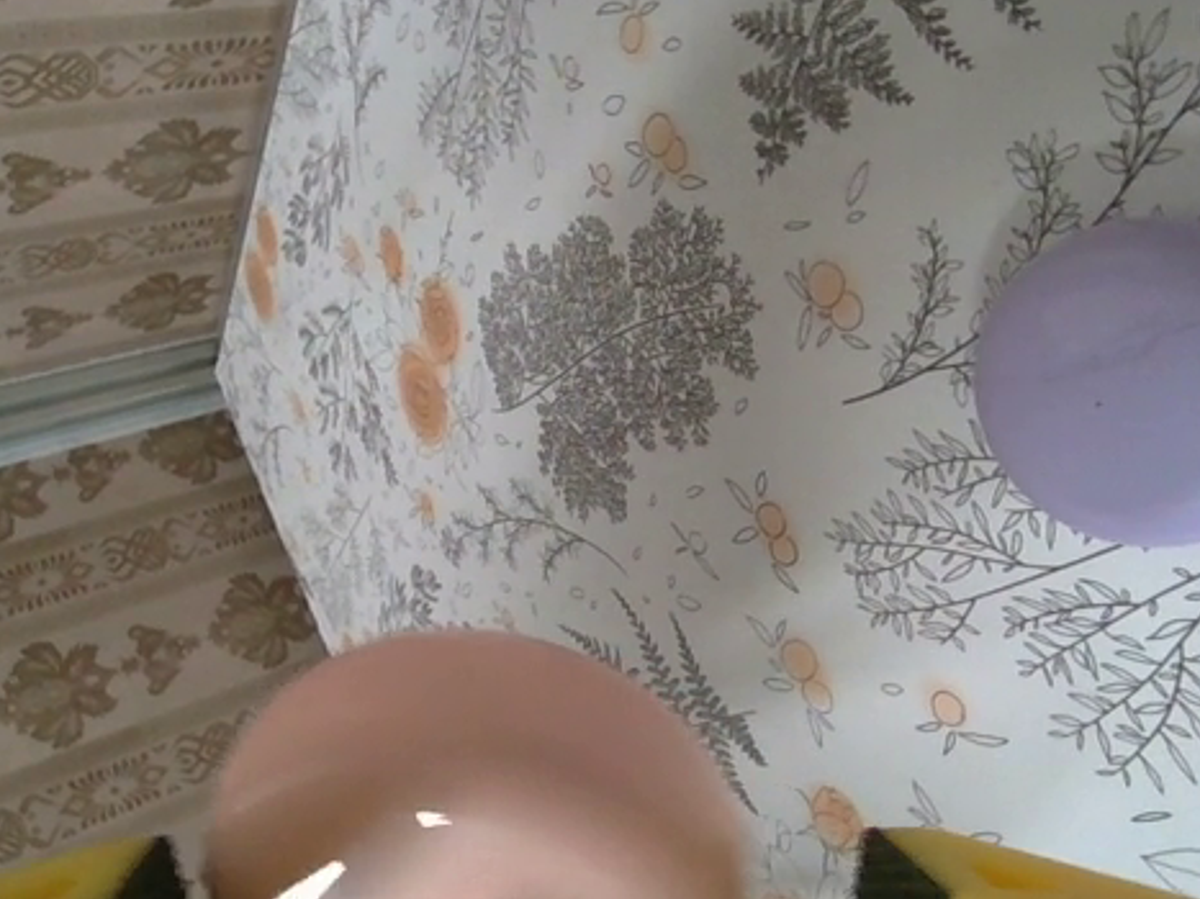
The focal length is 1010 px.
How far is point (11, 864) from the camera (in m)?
0.589
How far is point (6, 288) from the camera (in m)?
0.559
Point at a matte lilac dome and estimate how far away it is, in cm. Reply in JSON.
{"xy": [1152, 355], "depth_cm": 13.8}
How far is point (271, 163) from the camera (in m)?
0.466
